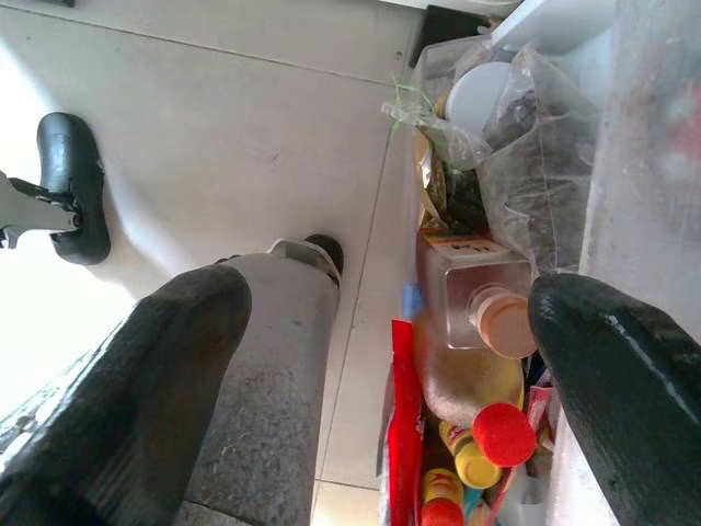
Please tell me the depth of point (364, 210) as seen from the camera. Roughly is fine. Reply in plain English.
It's roughly 616 mm from the lens.
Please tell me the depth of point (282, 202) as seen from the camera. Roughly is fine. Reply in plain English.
It's roughly 611 mm from the lens.
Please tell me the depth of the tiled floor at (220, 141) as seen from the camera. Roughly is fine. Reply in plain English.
It's roughly 590 mm from the lens.
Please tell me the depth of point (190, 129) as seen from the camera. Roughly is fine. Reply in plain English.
It's roughly 586 mm from the lens.
